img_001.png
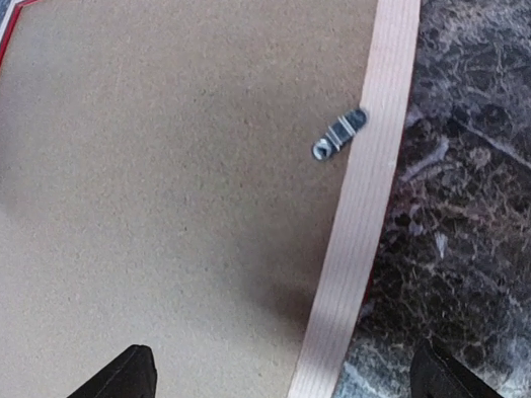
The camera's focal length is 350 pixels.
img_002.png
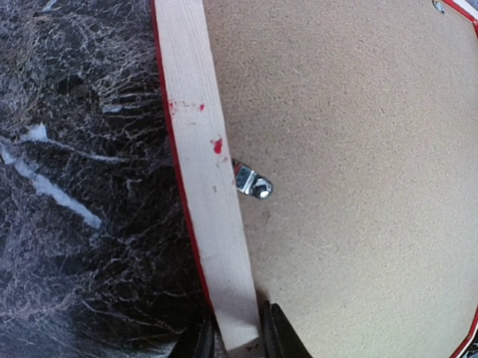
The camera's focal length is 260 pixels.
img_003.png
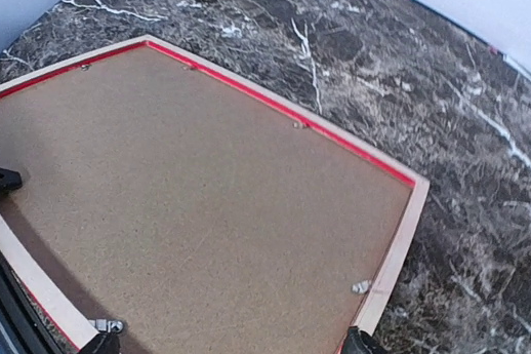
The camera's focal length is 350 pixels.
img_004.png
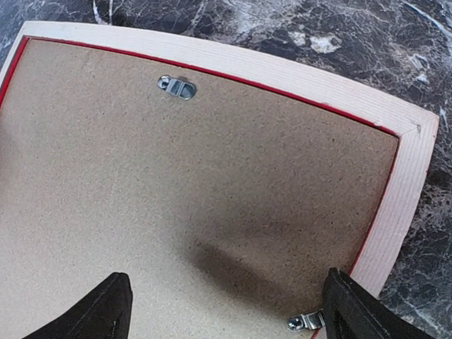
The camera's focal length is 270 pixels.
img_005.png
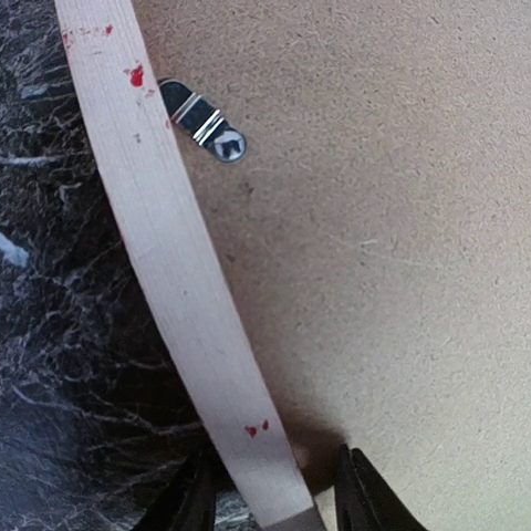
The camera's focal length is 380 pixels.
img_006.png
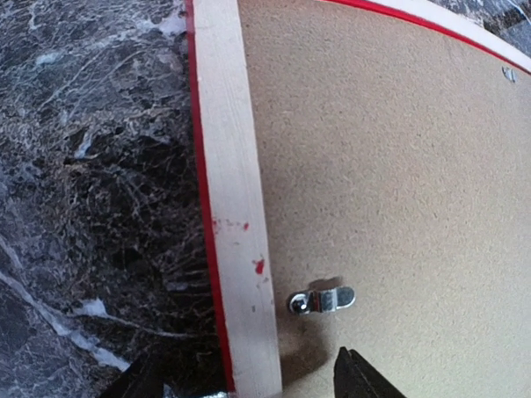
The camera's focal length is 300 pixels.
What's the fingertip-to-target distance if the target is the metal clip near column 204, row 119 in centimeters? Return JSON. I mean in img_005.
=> {"answer_cm": 9.0}
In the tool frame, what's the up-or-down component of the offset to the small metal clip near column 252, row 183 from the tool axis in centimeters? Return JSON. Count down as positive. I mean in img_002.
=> {"down_cm": -4.8}
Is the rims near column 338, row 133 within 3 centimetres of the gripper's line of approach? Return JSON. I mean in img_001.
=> {"answer": false}
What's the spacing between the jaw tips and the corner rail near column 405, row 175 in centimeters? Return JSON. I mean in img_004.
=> {"answer_cm": 9.4}
